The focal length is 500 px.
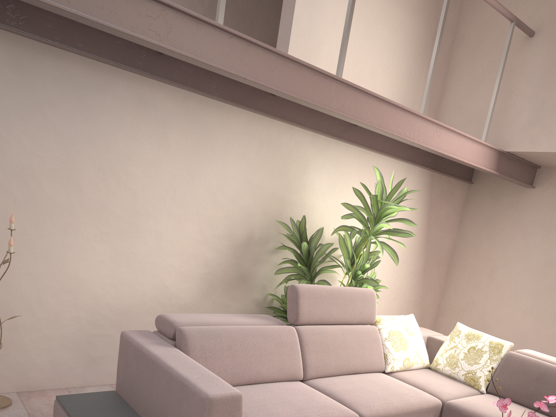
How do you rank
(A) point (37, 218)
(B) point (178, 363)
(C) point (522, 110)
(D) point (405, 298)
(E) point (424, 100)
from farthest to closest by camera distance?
(D) point (405, 298) → (C) point (522, 110) → (E) point (424, 100) → (A) point (37, 218) → (B) point (178, 363)

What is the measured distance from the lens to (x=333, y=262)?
4.53 meters

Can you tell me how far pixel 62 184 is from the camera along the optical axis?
3.14m

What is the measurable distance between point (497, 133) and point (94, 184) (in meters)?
3.50

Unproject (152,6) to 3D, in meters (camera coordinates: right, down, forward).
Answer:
(-0.58, -0.91, 2.68)

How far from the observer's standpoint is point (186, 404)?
6.70 ft

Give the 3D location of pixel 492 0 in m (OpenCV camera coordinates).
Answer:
(1.64, -1.52, 4.25)

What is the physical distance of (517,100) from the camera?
183 inches

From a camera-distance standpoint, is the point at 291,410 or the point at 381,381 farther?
the point at 381,381

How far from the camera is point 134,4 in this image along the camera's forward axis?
2630 millimetres

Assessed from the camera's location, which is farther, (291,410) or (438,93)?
(438,93)

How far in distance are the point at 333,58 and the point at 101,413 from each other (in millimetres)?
3288

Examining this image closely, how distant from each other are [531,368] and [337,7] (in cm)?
311

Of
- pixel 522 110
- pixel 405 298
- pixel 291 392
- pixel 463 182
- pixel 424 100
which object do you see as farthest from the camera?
pixel 463 182

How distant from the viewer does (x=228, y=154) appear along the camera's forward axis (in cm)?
380

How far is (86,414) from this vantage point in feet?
7.67

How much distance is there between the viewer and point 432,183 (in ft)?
17.2

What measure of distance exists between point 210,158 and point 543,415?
2.85 m

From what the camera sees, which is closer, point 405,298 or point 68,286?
point 68,286

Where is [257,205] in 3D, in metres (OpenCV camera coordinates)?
(-0.16, -0.01, 3.98)

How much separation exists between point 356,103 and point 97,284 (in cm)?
207

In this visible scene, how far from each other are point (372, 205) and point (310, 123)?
84 centimetres

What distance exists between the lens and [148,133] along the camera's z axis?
135 inches
